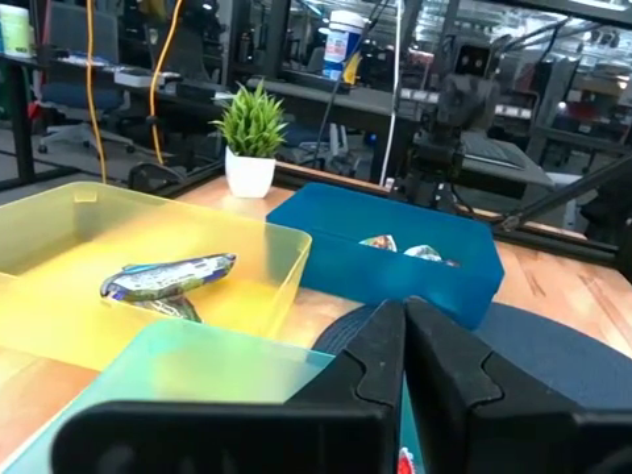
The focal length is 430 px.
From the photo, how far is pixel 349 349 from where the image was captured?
75 millimetres

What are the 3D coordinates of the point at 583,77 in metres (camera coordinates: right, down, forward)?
(2.112, -1.263, 3.184)

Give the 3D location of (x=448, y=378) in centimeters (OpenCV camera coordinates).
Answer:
(2.0, 2.2, 6.4)

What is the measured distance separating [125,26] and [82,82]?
1846 millimetres

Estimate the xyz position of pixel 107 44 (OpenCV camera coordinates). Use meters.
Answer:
(-1.679, -1.561, 3.575)

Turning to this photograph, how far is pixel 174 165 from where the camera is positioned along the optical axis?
3.395 meters

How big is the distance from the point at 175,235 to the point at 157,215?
28 millimetres

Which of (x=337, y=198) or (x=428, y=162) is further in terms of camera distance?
(x=428, y=162)

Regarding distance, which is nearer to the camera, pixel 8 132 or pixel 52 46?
pixel 52 46

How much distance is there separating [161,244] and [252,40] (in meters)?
3.428

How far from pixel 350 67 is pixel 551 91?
8.980 ft

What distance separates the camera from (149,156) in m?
3.677

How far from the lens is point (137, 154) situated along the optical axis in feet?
12.389

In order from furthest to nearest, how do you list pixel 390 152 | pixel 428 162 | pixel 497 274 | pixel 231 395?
pixel 390 152 → pixel 428 162 → pixel 497 274 → pixel 231 395

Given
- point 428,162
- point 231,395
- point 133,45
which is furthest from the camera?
point 133,45

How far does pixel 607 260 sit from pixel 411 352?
0.778 meters

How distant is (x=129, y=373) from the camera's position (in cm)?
23.8

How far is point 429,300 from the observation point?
43.1 centimetres

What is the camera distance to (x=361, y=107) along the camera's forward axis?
1.015 metres

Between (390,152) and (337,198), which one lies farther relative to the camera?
(390,152)

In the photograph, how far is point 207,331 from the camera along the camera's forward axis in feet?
0.880

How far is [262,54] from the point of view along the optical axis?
3.477 meters

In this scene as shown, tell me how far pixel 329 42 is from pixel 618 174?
0.990 meters
